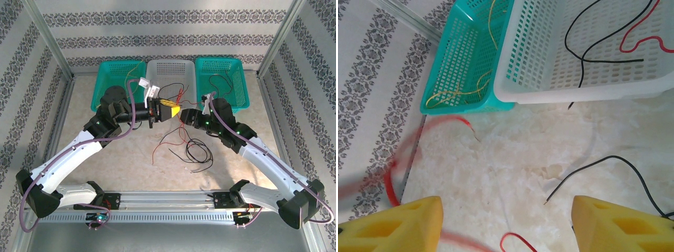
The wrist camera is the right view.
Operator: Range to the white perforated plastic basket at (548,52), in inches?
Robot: about 16.4 inches
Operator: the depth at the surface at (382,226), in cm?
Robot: about 7.0 centimeters
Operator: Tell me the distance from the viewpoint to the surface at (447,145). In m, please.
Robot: about 0.580 meters
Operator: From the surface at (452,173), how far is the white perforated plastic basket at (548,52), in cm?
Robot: about 36.6 centimeters
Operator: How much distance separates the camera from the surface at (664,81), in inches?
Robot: about 7.5 inches
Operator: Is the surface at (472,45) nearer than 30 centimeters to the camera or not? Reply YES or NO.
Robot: NO
